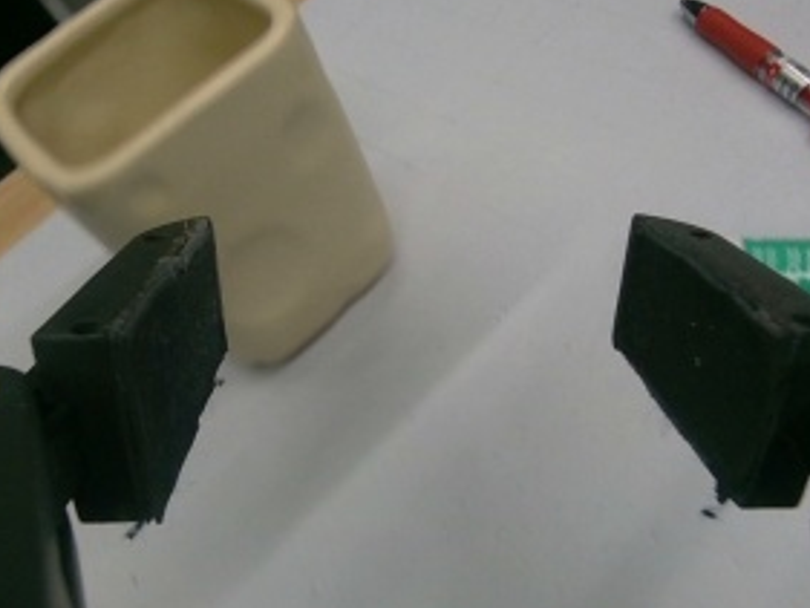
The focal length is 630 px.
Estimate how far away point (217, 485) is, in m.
0.215
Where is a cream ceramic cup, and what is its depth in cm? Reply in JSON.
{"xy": [217, 133], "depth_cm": 16.4}
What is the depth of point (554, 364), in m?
0.206
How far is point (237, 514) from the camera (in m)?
0.207
